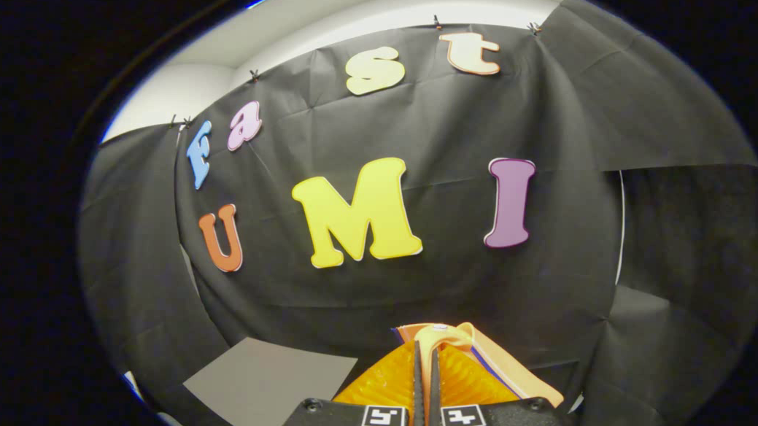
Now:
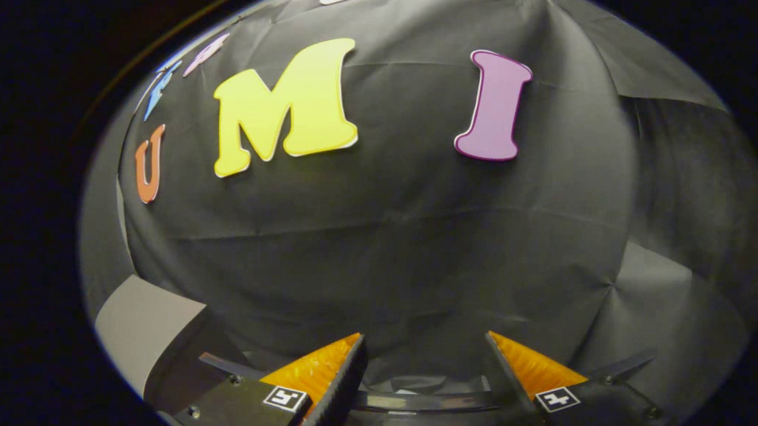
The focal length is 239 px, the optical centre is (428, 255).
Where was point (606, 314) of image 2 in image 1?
[605, 340]
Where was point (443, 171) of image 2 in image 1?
[478, 260]
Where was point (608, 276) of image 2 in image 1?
[602, 313]
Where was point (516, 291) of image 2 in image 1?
[539, 331]
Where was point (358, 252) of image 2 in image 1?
[425, 315]
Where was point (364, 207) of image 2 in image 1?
[428, 286]
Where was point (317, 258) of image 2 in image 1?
[396, 320]
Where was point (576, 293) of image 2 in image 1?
[582, 328]
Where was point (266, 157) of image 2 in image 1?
[357, 258]
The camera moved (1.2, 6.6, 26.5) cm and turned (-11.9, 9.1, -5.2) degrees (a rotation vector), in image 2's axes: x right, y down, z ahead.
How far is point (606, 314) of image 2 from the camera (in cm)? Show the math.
In image 1: (605, 340)
Lens distortion: too large to triangulate
Estimated depth: about 46.2 cm
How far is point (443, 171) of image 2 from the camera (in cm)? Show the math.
In image 1: (478, 260)
Lens distortion: too large to triangulate
Estimated depth: about 44.7 cm
